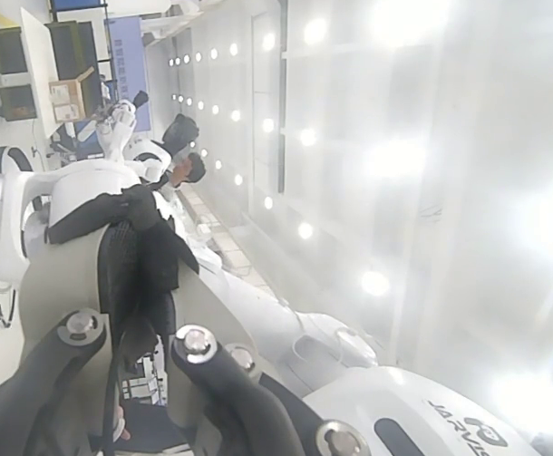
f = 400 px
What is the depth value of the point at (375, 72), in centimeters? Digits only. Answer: 549.5
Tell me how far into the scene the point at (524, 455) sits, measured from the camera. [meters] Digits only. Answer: 0.450
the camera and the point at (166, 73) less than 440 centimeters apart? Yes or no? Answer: No.
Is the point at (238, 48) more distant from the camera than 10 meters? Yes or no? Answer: No.
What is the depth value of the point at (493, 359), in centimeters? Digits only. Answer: 483.4
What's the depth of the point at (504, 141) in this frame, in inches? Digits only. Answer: 180.8
